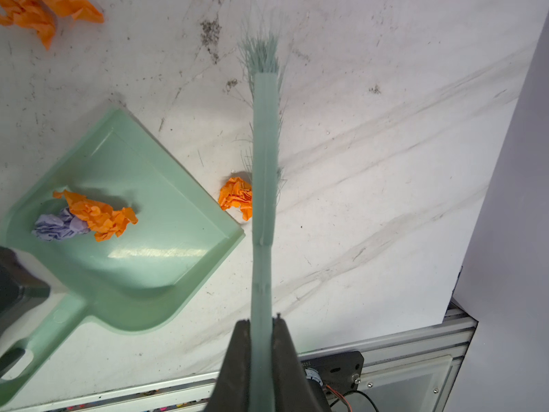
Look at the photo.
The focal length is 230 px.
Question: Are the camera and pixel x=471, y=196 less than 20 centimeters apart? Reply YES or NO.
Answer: NO

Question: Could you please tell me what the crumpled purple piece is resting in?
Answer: The green dustpan

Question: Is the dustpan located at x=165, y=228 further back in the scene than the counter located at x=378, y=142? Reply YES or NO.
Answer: NO

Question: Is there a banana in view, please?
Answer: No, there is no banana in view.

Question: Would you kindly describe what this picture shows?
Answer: A gripper holds a pale green brush over a white marble-patterned surface, beside a green dustpan with crumpled orange and purple pieces in it and more orange pieces outside it.

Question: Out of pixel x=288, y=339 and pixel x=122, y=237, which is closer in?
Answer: pixel x=288, y=339

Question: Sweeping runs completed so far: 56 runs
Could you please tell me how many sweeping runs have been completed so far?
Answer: So far, 56 runs have been completed.

